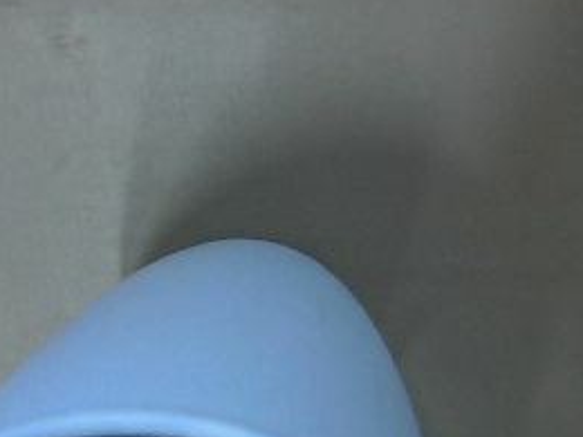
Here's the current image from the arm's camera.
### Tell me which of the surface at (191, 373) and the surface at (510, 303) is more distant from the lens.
surface at (510, 303)

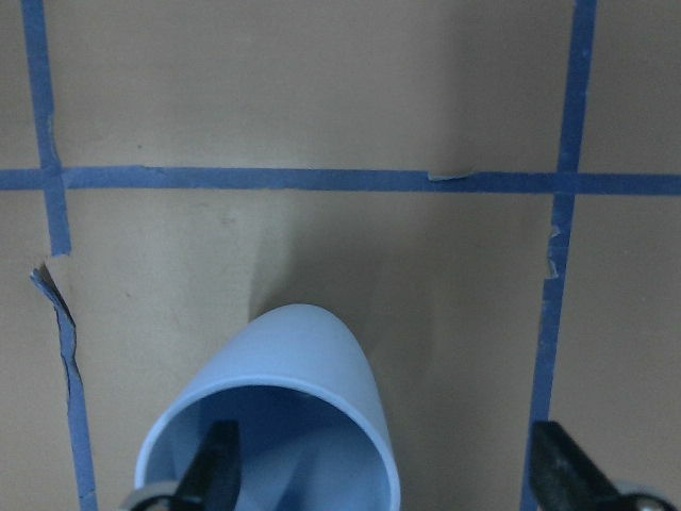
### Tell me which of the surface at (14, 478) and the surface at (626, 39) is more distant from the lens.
surface at (14, 478)

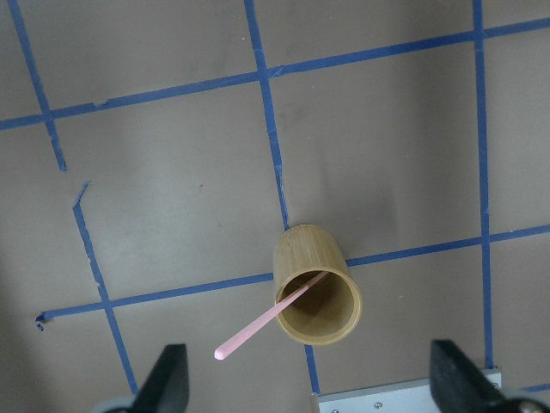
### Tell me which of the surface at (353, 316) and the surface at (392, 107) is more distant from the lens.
surface at (392, 107)

